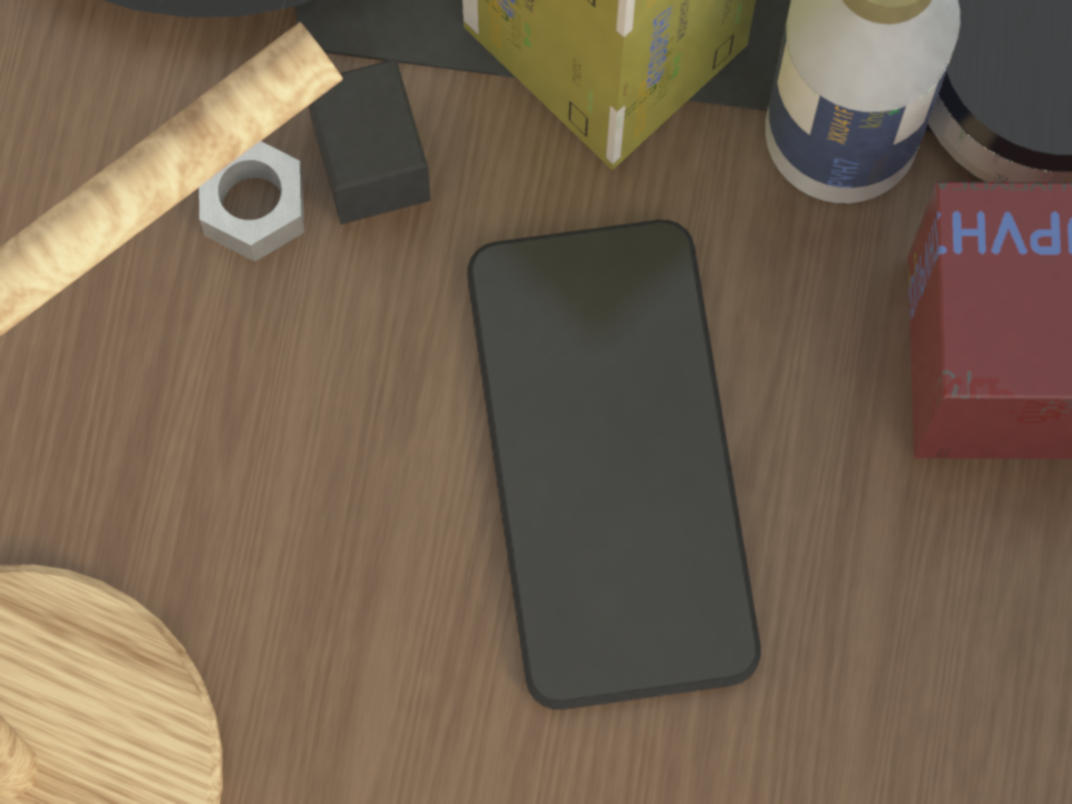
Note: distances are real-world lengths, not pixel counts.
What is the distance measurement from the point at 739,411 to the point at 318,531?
13.9 cm

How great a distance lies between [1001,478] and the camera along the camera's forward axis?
0.996 meters

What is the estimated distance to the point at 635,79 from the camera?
0.957 metres

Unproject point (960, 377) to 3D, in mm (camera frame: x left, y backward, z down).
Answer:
(-125, -929, -7)

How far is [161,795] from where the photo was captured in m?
0.953

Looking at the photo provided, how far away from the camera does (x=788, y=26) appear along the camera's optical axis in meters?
0.938

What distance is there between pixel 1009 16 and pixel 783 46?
0.087 meters

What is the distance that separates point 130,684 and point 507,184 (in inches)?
7.99

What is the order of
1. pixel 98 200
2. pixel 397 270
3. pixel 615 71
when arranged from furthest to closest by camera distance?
pixel 397 270 → pixel 615 71 → pixel 98 200

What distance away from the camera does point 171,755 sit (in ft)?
3.139

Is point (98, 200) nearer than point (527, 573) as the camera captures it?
Yes

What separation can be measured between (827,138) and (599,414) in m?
0.112

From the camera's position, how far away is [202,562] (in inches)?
38.86

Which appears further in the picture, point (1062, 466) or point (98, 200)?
point (1062, 466)

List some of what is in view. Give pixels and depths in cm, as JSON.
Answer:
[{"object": "phone", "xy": [612, 465], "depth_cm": 98.8}, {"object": "block", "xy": [370, 143], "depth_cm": 98.8}]

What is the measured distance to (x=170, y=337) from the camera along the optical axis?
100.7cm

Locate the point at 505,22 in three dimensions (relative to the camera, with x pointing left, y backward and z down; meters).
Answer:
(0.010, -0.992, -0.119)

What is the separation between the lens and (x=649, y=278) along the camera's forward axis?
100.4 cm
